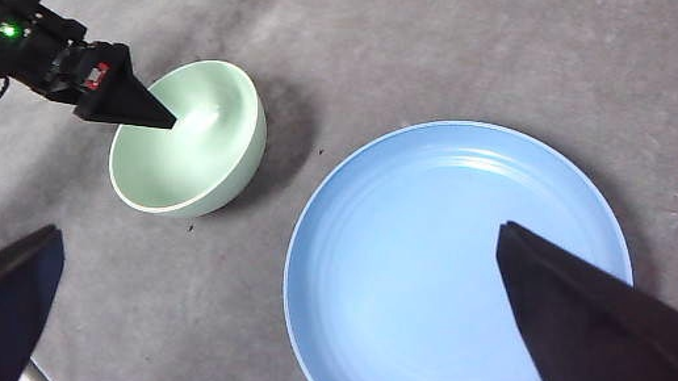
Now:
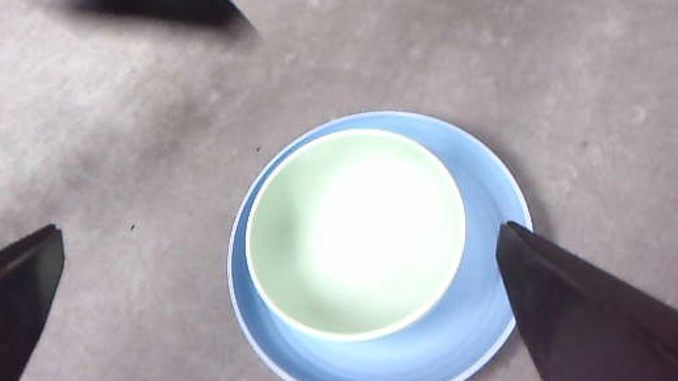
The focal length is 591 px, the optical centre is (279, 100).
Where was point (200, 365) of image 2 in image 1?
out of view
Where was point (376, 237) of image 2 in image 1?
[447, 264]
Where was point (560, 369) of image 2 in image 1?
on the gripper
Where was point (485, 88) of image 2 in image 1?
[583, 97]
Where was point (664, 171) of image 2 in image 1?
out of view
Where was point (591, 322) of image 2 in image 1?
on the gripper
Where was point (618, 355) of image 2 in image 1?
on the gripper
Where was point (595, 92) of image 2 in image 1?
out of view
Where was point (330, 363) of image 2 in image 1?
out of view
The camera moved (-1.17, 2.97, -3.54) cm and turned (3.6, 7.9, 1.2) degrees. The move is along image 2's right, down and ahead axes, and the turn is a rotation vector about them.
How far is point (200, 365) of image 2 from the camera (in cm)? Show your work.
Match in image 1: out of view, so can't triangulate
Depth by eye ≈ 40.4 cm
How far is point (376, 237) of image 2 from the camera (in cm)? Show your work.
Match in image 1: (447, 264)
Lens distortion: small
With the camera's turn undone = (447, 264) rotated by (-3.6, -7.9, -1.2) degrees = (368, 297)
Disparity in y = 297 − 237 = 60 px
Pixels from centre = 297 − 100 = 197 px
Depth = (focal length × move down − pixels from centre × move ahead) ÷ disparity = (591 × 2.97 − 197 × (-3.54)) ÷ 60 = (1755.27 − (-697.38)) ÷ 60 = 2452.65 ÷ 60 = 40.9 cm
